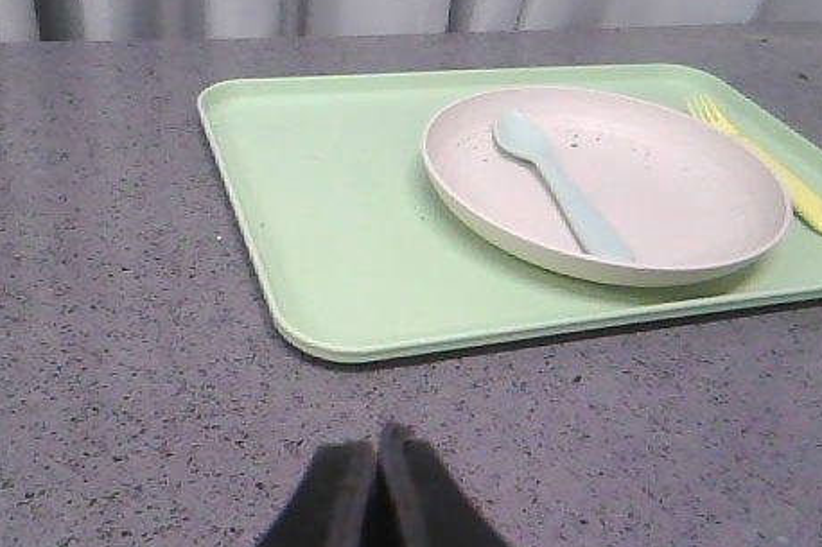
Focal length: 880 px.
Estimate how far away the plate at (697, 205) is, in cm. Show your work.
Real size: about 19.3 cm
Edge pixels: (425, 147), (787, 228)
Size in pixels = sqrt((787 - 425)^2 + (228 - 147)^2) = 371 px
Depth = focal length * real size / size in pixels = 880 * 19.3 / 371 = 45.8 cm
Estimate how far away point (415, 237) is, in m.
0.457
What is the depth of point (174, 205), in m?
0.463
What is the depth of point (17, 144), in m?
0.496
